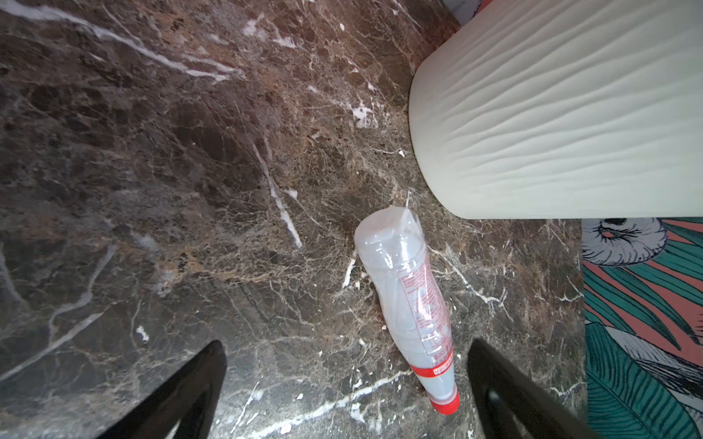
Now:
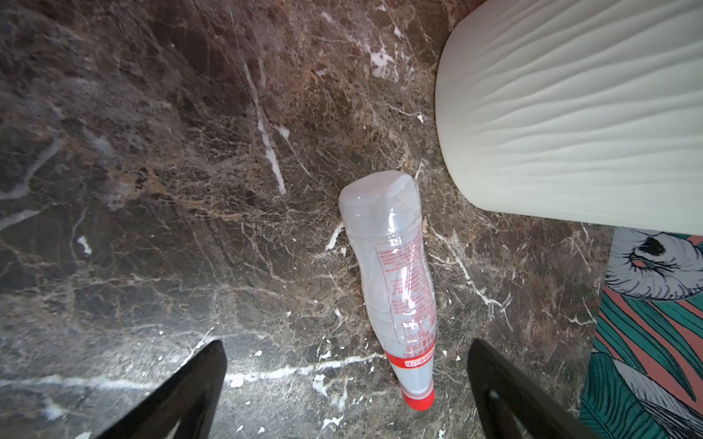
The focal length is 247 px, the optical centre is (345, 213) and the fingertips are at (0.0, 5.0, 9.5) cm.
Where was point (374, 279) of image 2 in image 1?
[397, 303]
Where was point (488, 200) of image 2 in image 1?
[471, 211]
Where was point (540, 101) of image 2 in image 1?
[499, 133]
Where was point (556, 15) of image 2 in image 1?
[500, 66]
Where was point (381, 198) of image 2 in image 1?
[396, 233]
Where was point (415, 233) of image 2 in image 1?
[424, 255]
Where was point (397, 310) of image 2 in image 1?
[422, 324]
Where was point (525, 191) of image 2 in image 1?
[501, 202]
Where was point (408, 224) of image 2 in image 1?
[418, 249]
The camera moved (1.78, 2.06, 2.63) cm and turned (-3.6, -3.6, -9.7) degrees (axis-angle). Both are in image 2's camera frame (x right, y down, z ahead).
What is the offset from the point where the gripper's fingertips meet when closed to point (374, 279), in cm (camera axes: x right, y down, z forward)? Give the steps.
In image 1: (397, 303)
Lens distortion: small, but non-square pixels can throw off triangulation
Depth by eye ≈ 17.6 cm
Right of the camera ≈ 2.1 cm
Down from the camera ≈ 4.5 cm
From the fingertips = (right, down, depth) - fingertips = (2.1, 4.5, 17.6) - (0.0, 5.0, 9.5) = (2.1, -0.5, 8.1) cm
Is that point where the fingertips would close? no
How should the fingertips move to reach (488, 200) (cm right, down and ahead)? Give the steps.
In image 1: (471, 211)
Lens distortion: small
Corrected for the turn = (471, 211) rotated by (3.6, 3.6, 9.7) degrees = (491, 219)
Disparity in y = 219 - 200 = 19 px
Pixels from centre = 219 - 213 = 6 px
Depth = (focal length * move down - pixels from centre * move ahead) / disparity = (247 * 2.06 - 6 * 2.63) / 19 = (508.82 - 15.78) / 19 = 493.04 / 19 = 25.9 cm
Right of the camera = (x - centre x) * depth / focal length = (488 - 345) * 25.9 / 247 = 15.0 cm
Down from the camera = (y - centre y) * depth / focal length = (200 - 213) * 25.9 / 247 = -1.4 cm
From the fingertips = (right, down, depth) - fingertips = (15.0, -1.4, 25.9) - (0.0, 5.0, 9.5) = (15.0, -6.4, 16.4) cm
Is that point where the fingertips would close? no
